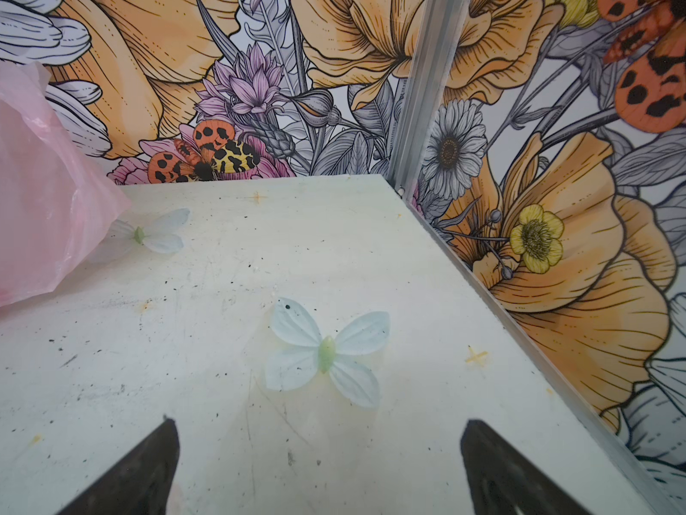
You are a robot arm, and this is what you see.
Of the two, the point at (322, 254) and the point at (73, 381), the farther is the point at (322, 254).
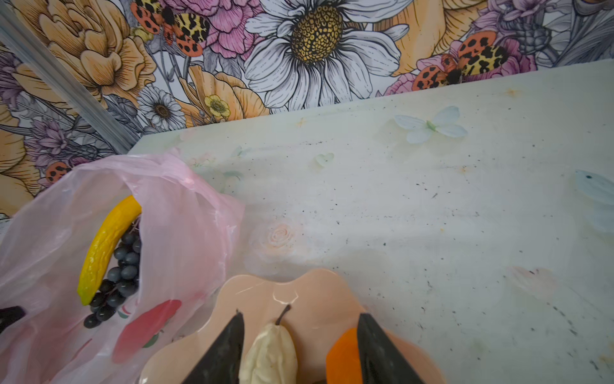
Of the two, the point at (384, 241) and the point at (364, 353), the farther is the point at (384, 241).
